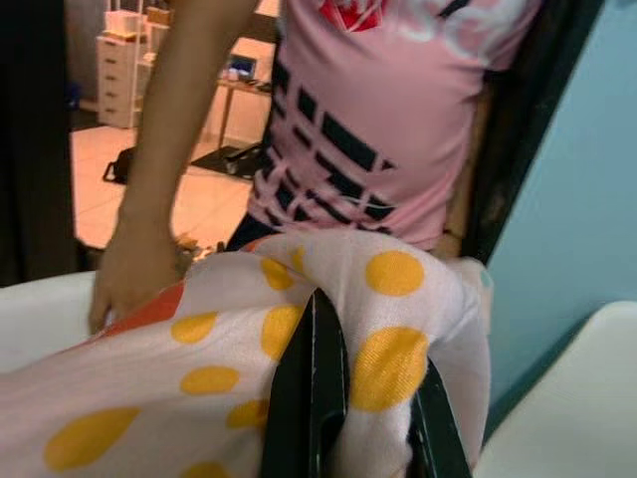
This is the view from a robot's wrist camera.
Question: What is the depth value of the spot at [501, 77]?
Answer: About 23.5 inches from the camera.

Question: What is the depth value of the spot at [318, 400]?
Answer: About 2.7 inches from the camera.

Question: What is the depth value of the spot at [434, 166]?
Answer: About 20.5 inches from the camera.

